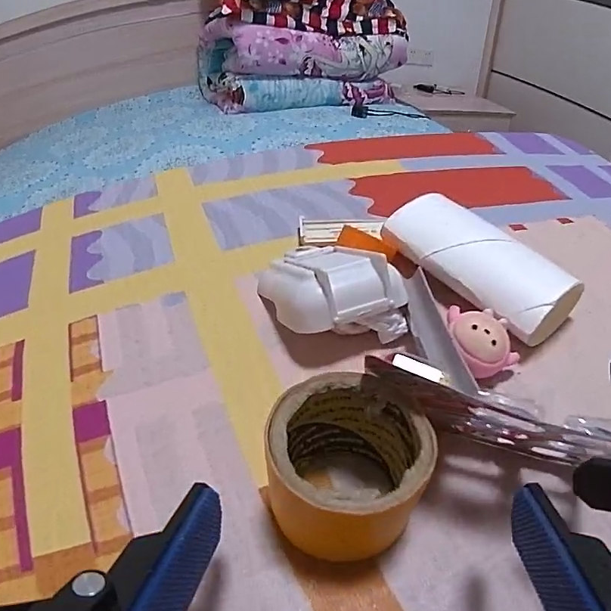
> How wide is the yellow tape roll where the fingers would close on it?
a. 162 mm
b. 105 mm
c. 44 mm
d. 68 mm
c
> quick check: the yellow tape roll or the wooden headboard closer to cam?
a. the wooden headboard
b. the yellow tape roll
b
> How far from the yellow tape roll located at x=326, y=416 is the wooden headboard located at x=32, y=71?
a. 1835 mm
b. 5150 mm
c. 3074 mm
a
